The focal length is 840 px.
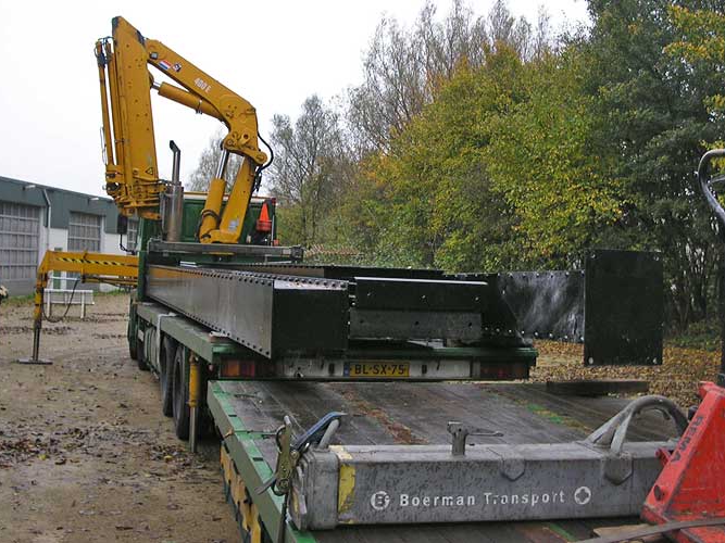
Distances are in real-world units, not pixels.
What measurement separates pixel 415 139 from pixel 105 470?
77.9ft

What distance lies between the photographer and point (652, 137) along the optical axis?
17582mm

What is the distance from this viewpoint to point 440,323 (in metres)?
5.34

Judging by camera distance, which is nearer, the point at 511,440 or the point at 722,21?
the point at 511,440

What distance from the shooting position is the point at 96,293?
38994 mm

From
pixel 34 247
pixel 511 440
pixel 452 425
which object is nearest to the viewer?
pixel 452 425

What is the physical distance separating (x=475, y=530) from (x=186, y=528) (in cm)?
324

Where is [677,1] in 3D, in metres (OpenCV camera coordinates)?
(6.62, -5.68, 17.70)

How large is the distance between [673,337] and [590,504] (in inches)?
689

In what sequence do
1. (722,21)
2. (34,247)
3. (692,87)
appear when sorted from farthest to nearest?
(34,247) > (692,87) > (722,21)

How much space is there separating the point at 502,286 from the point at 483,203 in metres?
19.6

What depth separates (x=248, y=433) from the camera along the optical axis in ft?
13.0

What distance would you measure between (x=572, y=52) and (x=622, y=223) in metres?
4.37

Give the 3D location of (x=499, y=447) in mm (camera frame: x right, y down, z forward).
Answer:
(512, 661, 3154)

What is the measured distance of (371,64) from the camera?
38811 millimetres

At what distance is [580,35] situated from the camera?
2080 centimetres

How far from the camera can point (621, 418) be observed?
3.13 meters

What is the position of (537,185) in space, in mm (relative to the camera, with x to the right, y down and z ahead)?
(3911, -1932, 18842)

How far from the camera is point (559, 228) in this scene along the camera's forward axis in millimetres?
18699

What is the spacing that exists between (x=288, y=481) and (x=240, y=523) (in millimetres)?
1732

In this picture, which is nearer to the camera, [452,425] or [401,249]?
[452,425]

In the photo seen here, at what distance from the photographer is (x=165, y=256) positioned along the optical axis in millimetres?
11371

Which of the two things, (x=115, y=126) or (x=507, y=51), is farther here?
(x=507, y=51)
